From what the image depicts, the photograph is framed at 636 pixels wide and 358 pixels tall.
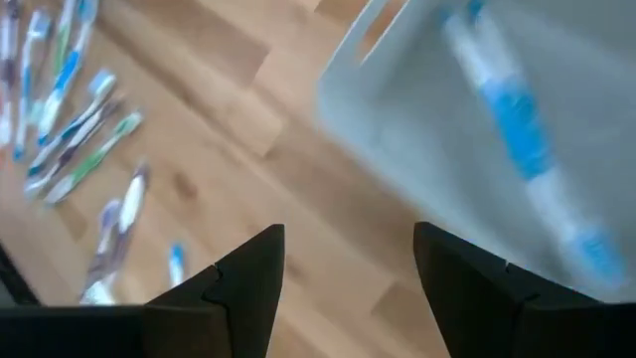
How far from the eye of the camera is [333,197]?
0.247 metres

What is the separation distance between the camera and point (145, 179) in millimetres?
322

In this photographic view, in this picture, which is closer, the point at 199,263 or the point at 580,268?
the point at 580,268

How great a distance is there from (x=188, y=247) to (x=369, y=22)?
0.252m

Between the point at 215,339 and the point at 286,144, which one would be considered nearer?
the point at 215,339

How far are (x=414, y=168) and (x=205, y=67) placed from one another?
21.1 centimetres

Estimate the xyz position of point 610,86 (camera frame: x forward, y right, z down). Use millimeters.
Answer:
(181, 163, -53)

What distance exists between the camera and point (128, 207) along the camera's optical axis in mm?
324

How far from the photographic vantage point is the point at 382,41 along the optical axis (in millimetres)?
182

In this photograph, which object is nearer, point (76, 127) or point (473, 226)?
point (473, 226)

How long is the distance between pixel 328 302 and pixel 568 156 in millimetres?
189

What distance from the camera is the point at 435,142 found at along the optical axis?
0.716ft

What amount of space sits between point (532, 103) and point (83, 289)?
0.461 m

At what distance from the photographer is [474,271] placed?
70 mm

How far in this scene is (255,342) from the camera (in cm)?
7.4

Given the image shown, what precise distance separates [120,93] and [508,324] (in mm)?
392

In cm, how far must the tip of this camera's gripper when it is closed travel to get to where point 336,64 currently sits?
9.5

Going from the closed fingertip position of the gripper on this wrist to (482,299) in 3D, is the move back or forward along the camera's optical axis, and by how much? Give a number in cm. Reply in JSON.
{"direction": "back", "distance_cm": 4.1}

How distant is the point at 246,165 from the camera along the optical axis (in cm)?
27.8

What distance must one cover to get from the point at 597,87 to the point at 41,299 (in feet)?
1.908

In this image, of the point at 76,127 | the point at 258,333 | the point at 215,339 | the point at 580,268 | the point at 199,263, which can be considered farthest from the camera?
the point at 76,127

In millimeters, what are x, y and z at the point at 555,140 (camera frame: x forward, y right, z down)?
(191, 139, -23)

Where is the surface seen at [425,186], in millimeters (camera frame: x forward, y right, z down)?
(220, 70, 6)

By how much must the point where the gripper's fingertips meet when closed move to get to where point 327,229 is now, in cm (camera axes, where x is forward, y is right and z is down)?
(14.0, -0.8, 2.1)

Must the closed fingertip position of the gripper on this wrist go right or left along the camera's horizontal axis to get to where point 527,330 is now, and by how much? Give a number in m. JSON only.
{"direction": "right", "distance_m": 0.025}

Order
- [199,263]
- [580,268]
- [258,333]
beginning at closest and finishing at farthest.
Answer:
[258,333]
[580,268]
[199,263]

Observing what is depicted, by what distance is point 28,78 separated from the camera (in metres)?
0.396
